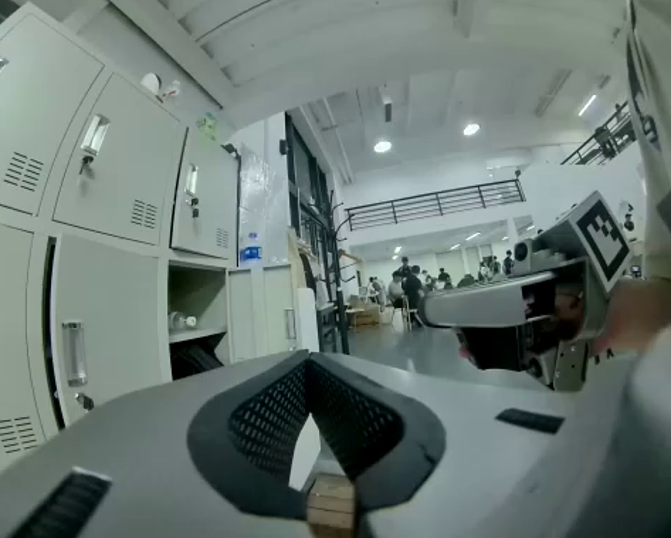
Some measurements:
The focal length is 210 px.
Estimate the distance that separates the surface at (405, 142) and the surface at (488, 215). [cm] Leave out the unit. 309.6
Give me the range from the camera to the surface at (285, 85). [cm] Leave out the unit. 112.8
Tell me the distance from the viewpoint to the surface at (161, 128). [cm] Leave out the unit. 41.3
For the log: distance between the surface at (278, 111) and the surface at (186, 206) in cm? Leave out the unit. 131.9
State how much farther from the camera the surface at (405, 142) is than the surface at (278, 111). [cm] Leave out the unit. 361.5
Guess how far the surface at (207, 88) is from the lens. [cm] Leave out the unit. 101.6
